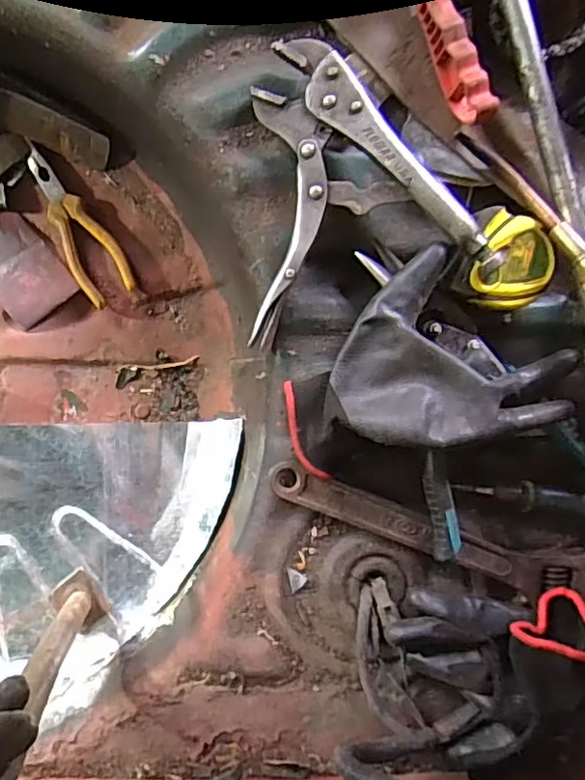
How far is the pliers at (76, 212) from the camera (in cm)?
56.0
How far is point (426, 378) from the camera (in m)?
0.387
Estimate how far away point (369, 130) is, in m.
0.385
